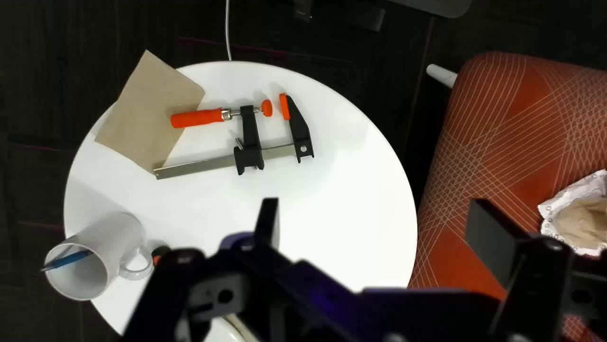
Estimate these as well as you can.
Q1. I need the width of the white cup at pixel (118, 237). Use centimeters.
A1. 8.5 cm

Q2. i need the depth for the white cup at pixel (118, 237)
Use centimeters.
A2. 53.1 cm

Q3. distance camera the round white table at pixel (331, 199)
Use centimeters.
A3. 57.6 cm

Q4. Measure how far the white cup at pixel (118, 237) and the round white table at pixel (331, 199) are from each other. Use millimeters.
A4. 336 mm

